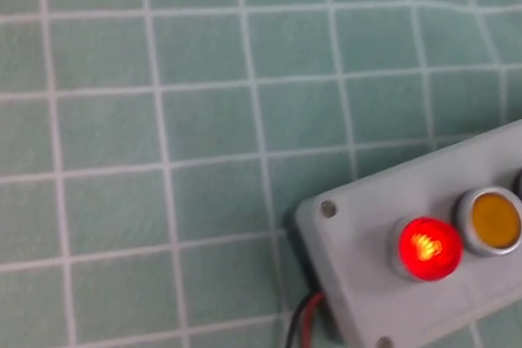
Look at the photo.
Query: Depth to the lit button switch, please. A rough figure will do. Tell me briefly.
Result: I'd say 26 centimetres.
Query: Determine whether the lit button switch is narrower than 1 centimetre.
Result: no
